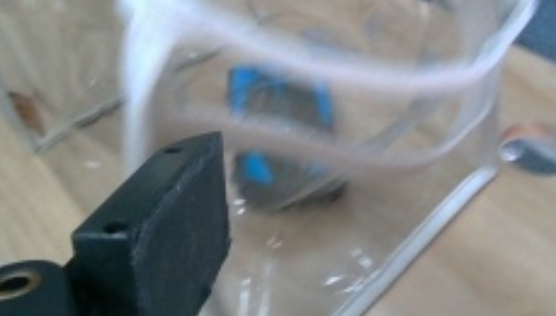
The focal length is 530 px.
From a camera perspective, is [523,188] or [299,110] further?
[299,110]

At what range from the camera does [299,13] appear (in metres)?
0.461

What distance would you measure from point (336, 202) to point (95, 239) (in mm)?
254

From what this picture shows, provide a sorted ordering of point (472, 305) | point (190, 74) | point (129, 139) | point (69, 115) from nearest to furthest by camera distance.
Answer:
point (129, 139) < point (472, 305) < point (69, 115) < point (190, 74)

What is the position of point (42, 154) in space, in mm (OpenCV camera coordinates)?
(-158, -3, 383)

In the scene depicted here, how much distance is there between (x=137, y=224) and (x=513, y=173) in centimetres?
29.2

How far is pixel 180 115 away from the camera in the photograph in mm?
115

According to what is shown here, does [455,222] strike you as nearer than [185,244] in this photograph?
No

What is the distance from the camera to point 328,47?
0.422 meters

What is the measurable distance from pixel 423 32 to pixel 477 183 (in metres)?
0.164

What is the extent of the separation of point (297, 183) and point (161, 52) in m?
0.225

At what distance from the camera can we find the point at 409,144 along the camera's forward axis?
33.2 centimetres

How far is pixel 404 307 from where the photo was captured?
10.53 inches

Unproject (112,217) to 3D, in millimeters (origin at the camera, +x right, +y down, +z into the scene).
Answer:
(-22, 8, 74)

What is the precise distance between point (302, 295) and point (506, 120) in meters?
0.184

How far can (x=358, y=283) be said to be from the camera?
11.03 inches

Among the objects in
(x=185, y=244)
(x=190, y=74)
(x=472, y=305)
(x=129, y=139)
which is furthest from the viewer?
(x=190, y=74)

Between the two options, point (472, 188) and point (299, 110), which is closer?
point (472, 188)

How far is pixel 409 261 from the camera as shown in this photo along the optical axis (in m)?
0.280

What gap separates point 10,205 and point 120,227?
1.042 feet

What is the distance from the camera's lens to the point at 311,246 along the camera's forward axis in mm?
301

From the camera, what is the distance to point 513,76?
373 mm

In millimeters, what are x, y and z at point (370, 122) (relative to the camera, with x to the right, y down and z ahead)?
(64, -24, 360)
